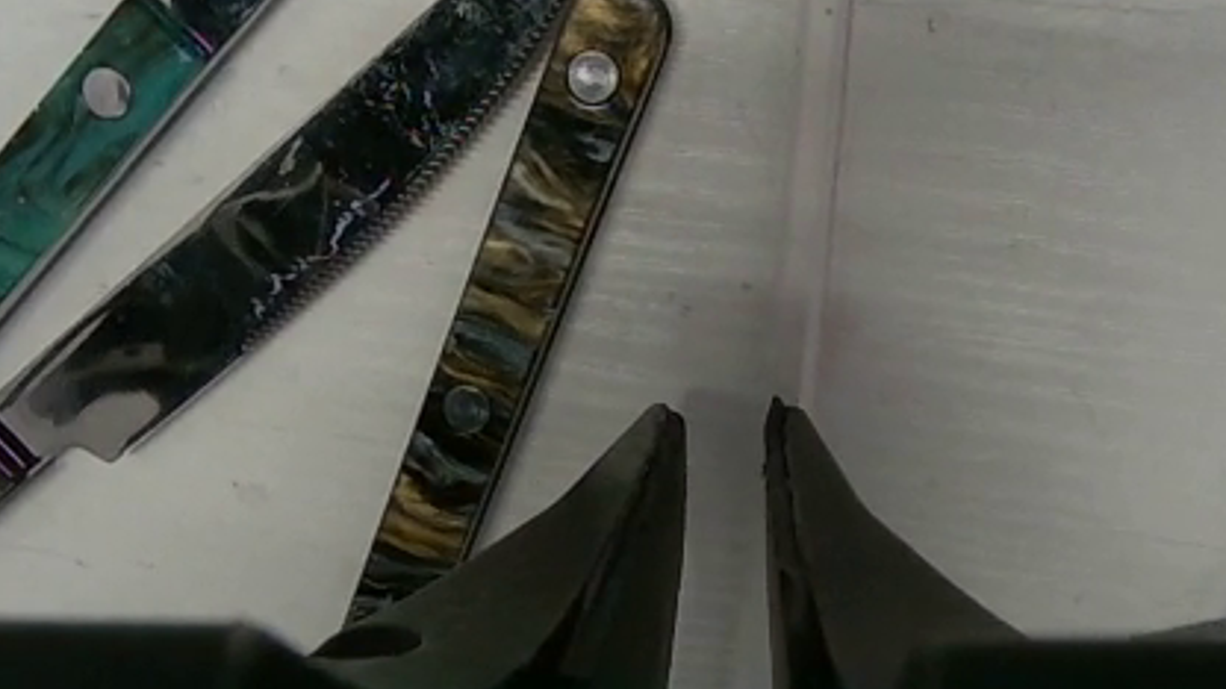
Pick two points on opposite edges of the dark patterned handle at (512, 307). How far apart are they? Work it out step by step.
True span: about 1.2 cm
Edge pixels: (468, 290), (556, 324)
Span in the image = sqrt((556 - 468)^2 + (324 - 290)^2) = 94 px
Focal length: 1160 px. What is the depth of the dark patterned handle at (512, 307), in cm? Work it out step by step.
Depth = focal length * true span / span in the image = 1160 * 1.2 / 94 = 14.8 cm
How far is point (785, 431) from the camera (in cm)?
13.4
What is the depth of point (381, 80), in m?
0.143
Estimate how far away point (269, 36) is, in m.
0.145
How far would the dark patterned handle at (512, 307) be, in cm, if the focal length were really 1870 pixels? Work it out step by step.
Depth = focal length * true span / span in the image = 1870 * 1.2 / 94 = 23.9 cm
